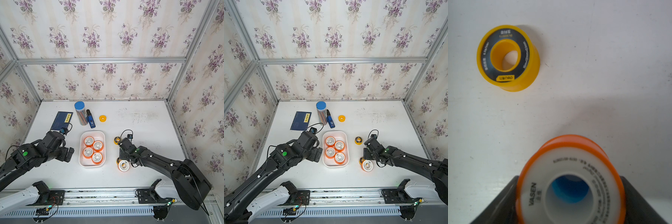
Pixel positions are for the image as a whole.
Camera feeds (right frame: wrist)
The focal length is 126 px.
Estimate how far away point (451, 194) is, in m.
0.13
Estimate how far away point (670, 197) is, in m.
0.12
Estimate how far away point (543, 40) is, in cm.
13.3
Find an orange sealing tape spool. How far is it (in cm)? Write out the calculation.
Location: (570, 161)
Edges: (518, 179), (620, 179)
Size in the image = 620 - 518 = 102 px
True size: about 5.9 cm
Distance = focal length * true size / size in the image = 126 * 5.9 / 102 = 7.3 cm
